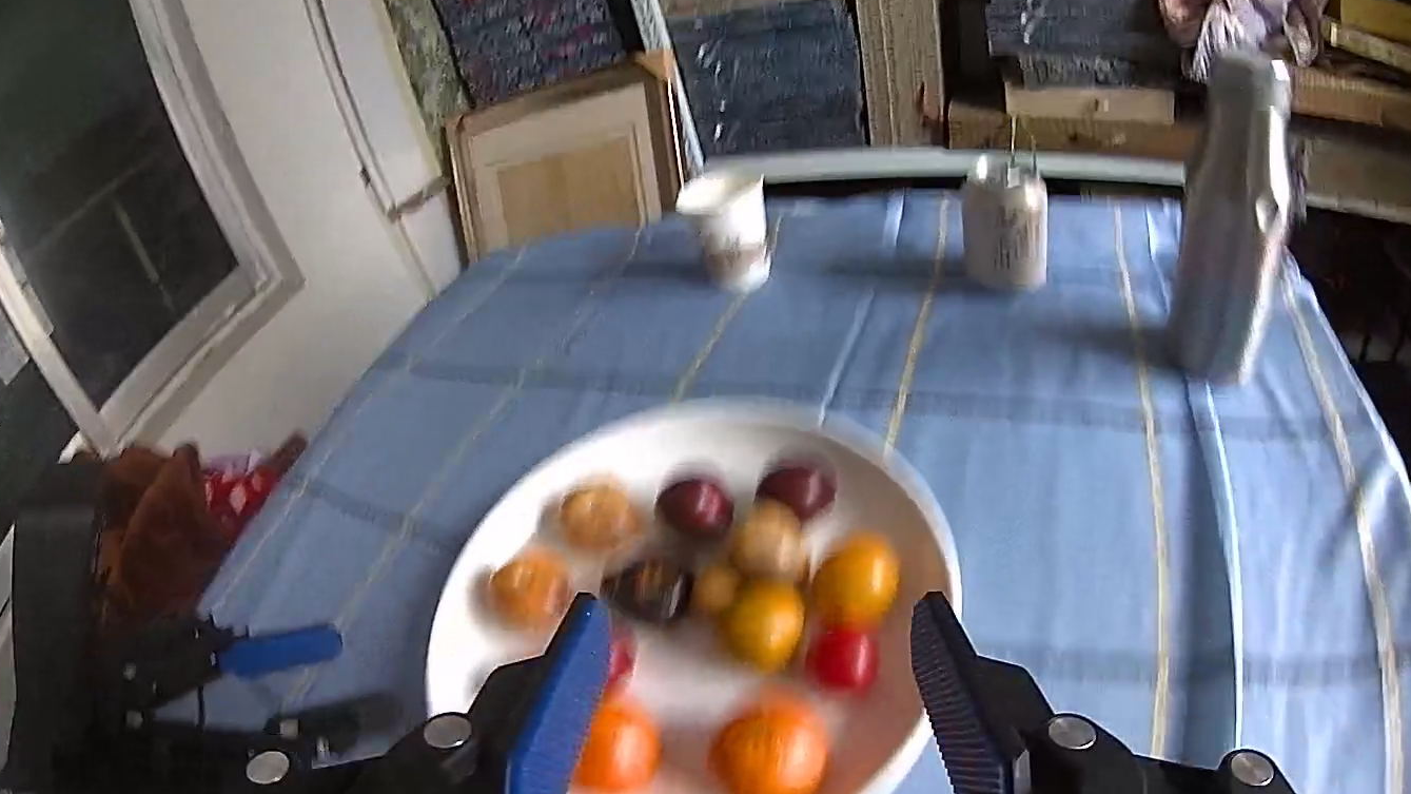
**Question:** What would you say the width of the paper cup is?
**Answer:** 59 mm

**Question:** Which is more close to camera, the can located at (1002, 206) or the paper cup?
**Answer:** the can

